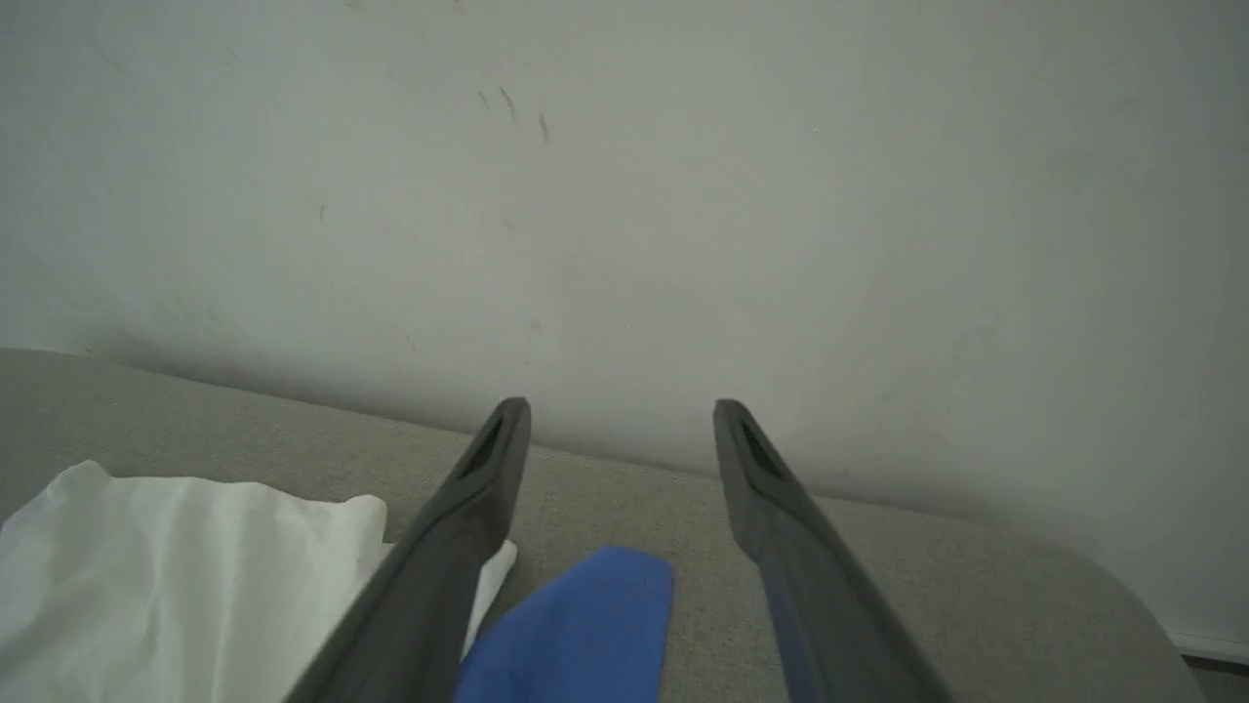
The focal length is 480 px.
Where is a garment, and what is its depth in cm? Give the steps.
Pixel: (570, 650)
Edge pixels: (494, 624), (665, 624)
Size in pixels = 665 - 494 = 171 px
Real size ≈ 8.6 cm
Depth = focal length × real size / size in pixels = 480 × 8.6 / 171 = 24.1 cm
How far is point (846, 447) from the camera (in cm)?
37.6
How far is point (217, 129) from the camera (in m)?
0.282
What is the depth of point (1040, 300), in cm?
25.1
